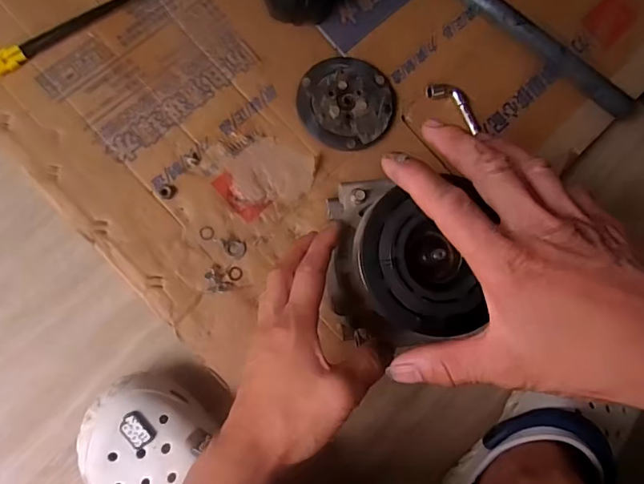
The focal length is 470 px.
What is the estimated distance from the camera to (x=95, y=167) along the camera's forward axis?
461 millimetres

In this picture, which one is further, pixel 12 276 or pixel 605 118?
pixel 605 118

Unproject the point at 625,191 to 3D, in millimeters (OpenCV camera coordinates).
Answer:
(344, -57, 537)

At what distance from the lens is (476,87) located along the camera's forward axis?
516 mm

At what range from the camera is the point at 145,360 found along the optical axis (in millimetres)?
462

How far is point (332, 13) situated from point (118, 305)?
14.91 inches

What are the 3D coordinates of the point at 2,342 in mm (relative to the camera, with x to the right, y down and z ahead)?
(-301, 95, 445)

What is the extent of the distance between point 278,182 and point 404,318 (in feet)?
0.77

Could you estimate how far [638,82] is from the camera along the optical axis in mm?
536

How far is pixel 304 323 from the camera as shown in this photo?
0.30m

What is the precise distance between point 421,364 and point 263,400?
0.10m

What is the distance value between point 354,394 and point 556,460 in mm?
223

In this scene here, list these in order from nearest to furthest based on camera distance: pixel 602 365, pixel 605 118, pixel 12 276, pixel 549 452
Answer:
pixel 602 365, pixel 549 452, pixel 12 276, pixel 605 118

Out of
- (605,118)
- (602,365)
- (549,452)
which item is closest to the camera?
(602,365)

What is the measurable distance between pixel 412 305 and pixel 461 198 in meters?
0.09

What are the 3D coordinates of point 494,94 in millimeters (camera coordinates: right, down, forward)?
(189, -161, 519)

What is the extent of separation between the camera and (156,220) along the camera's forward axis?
18.30 inches

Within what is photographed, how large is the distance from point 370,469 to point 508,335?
301 mm

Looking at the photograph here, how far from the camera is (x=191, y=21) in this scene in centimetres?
49.2

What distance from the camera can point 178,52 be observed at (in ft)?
1.60

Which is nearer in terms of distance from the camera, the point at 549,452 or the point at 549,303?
the point at 549,303

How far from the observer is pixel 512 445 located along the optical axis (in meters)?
0.43
